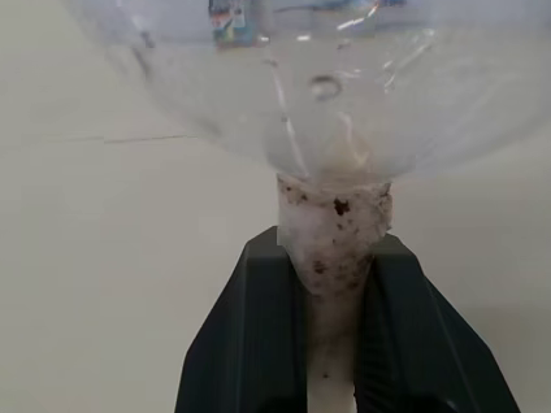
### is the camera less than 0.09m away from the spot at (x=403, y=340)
Yes.

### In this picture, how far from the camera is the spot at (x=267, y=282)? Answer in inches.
3in.

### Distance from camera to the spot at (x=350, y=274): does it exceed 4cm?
Yes.

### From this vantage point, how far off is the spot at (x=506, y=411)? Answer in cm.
6cm.

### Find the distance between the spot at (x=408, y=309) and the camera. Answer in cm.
7cm.

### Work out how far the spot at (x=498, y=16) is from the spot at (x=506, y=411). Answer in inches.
5in.

